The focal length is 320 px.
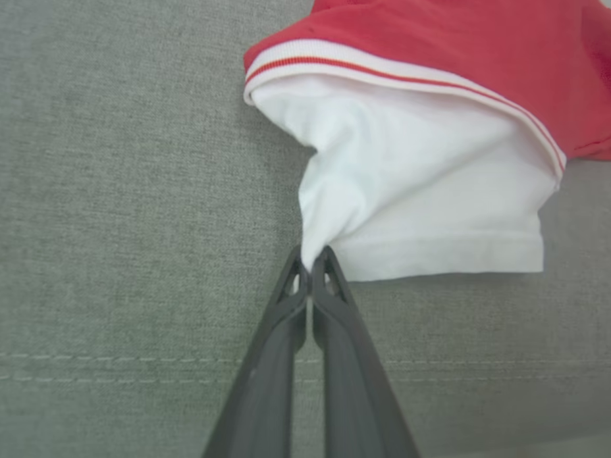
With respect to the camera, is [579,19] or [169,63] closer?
[169,63]

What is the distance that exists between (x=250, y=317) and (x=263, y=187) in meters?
0.052

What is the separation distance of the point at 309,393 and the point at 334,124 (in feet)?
0.336

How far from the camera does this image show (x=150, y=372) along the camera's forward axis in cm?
11.2

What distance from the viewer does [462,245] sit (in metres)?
0.139

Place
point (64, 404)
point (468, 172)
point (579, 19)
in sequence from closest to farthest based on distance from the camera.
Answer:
point (64, 404) < point (468, 172) < point (579, 19)

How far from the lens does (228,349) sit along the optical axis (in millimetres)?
118

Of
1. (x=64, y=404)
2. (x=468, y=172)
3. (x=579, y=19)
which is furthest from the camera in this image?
(x=579, y=19)

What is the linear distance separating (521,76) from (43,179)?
220 millimetres

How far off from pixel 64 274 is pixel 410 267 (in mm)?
131

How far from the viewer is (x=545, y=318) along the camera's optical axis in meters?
0.152

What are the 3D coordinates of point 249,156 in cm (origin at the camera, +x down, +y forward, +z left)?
(-3.0, 13.4, 2.3)

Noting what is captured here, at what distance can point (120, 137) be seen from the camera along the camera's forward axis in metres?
0.123

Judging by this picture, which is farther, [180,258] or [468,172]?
[468,172]

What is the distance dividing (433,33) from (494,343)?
0.478 feet

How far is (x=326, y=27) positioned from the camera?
0.131 meters

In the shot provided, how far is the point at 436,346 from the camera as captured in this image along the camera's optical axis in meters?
0.137

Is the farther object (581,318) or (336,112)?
(581,318)

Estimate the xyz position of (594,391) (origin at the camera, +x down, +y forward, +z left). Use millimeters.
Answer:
(88, 160, -156)

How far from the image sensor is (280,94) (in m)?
0.124

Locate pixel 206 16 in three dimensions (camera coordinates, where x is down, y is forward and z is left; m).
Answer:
(-0.110, 0.167, 0.051)

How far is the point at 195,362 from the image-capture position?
0.115 meters

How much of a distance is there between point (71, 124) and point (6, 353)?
0.085m
